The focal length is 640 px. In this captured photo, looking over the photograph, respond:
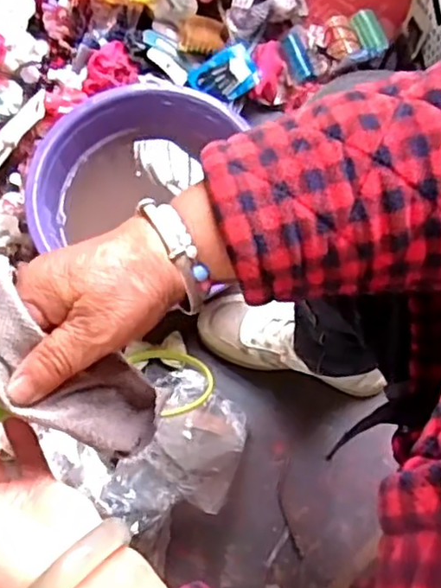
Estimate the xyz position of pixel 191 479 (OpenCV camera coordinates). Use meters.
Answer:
(-0.032, 0.202, 0.685)

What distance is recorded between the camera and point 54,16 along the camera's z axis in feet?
3.14

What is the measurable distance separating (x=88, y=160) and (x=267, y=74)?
28.0cm

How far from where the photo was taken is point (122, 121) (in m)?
0.84

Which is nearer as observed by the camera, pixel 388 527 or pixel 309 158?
pixel 388 527

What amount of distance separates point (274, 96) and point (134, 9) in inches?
9.05

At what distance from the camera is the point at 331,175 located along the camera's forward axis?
0.31m

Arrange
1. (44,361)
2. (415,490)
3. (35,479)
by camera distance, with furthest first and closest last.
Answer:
(35,479), (44,361), (415,490)

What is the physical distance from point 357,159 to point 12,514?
0.749ft

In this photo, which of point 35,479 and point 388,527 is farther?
point 35,479

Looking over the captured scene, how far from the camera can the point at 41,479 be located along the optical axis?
0.34 metres

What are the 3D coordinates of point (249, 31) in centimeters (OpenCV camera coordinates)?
(3.9, -36.9, 94.3)

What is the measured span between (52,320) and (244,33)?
74.5 cm

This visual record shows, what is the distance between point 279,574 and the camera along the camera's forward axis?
0.74 metres

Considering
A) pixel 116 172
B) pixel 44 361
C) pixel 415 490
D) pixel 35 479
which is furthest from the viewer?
pixel 116 172

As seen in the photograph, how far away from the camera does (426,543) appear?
0.829 feet

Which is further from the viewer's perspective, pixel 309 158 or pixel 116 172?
pixel 116 172

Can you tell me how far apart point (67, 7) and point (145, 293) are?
0.75m

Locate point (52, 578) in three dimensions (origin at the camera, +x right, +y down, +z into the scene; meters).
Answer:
(-0.070, 0.119, 0.259)

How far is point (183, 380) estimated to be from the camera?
2.495ft

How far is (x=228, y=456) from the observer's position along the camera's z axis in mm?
713

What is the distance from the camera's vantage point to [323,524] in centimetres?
76.6
